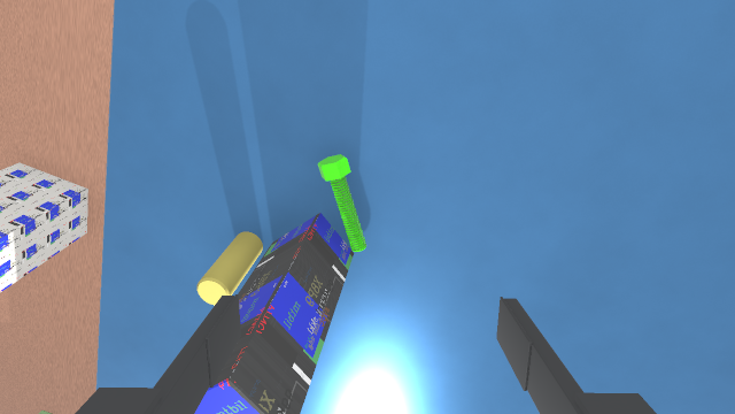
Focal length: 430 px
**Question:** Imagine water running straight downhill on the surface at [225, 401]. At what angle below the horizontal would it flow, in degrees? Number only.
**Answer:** 0

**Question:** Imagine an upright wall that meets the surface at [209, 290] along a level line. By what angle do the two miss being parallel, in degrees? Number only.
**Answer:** 90

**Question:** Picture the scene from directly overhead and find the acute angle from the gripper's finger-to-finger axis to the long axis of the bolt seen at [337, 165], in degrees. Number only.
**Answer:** 75

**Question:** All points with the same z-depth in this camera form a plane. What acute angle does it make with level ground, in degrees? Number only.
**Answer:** 28

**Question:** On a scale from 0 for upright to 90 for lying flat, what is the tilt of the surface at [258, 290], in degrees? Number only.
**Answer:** 0

